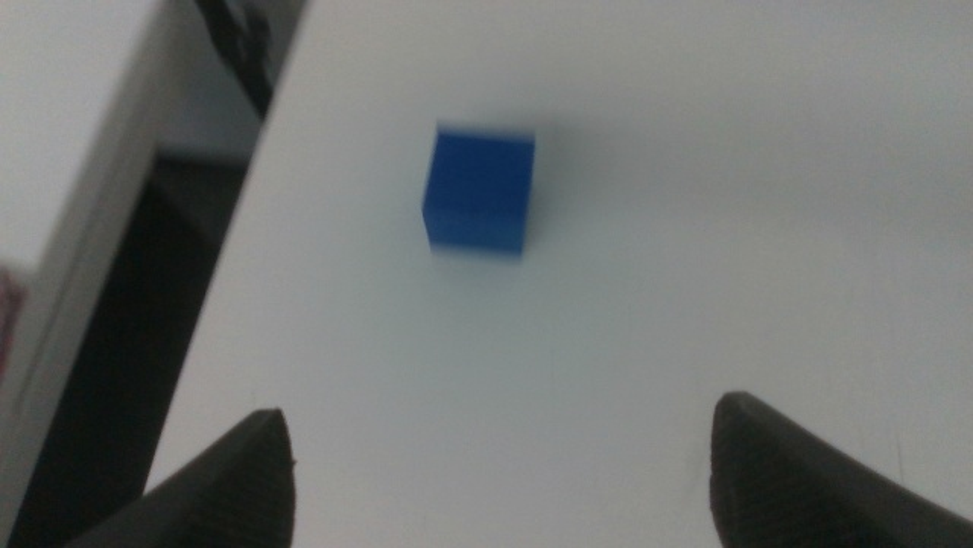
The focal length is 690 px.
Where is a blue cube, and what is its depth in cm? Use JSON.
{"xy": [478, 189], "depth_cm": 32.2}
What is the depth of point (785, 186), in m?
0.378
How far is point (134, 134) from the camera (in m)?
0.438
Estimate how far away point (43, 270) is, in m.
0.375
